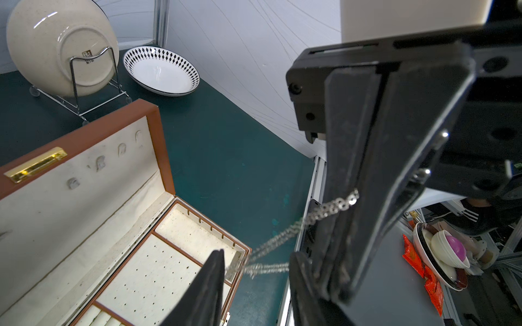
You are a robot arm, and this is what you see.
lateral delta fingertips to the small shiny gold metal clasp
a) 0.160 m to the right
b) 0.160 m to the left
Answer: b)
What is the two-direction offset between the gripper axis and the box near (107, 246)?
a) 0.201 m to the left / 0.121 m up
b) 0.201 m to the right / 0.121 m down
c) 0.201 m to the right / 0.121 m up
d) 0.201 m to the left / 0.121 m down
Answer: d)
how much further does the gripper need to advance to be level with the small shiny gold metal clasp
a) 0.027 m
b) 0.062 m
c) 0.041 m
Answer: b)
